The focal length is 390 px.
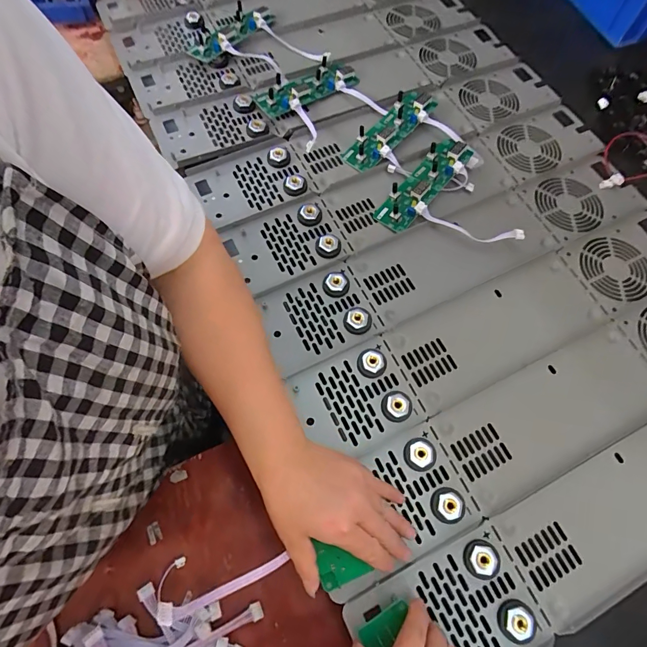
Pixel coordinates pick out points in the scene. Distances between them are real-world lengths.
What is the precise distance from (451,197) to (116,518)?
49.1 centimetres

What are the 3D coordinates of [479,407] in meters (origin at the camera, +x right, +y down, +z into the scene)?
(0.160, 0.086, 0.403)

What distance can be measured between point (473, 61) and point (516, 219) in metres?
0.291

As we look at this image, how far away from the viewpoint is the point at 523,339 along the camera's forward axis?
16.96 inches

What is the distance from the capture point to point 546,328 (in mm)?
436

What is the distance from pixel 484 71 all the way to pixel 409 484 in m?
0.610

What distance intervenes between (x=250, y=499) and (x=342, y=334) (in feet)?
0.646

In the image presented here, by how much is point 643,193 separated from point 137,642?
29.49 inches

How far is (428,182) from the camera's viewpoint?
0.495 m

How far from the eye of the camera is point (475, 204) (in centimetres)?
50.6

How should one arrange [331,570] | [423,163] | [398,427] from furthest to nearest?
[423,163] → [398,427] → [331,570]

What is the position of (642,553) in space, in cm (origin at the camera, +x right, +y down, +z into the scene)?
(28.7, 20.7, 35.3)

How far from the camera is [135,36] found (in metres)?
0.607

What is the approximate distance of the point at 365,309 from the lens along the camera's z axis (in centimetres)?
43.9

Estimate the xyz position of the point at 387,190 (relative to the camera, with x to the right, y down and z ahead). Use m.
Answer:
(0.082, -0.170, 0.503)

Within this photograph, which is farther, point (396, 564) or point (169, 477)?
point (169, 477)

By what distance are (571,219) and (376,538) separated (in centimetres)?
44.3

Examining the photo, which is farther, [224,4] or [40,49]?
[224,4]

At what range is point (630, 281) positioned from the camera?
466mm

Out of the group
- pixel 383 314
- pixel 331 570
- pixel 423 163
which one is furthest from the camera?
pixel 423 163

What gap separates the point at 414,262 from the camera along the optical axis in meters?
0.467

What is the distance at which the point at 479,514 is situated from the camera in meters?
0.366

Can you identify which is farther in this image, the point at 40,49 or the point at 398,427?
the point at 398,427
